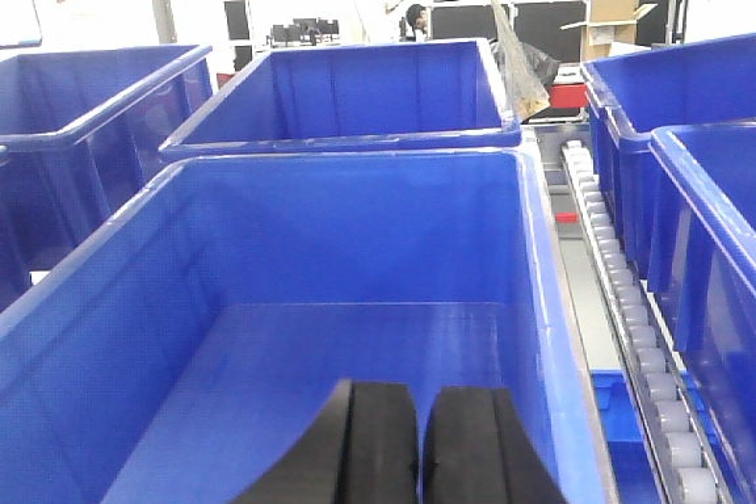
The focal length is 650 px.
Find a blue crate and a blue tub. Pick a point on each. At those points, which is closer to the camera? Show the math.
Blue crate: at (433, 95), depth ≈ 105.6 cm
Blue tub: at (176, 353), depth ≈ 57.5 cm
Comparison: 57.5 < 105.6
Answer: blue tub
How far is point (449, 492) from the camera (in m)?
0.09
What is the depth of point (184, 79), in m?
1.01
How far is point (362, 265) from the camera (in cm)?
64.6
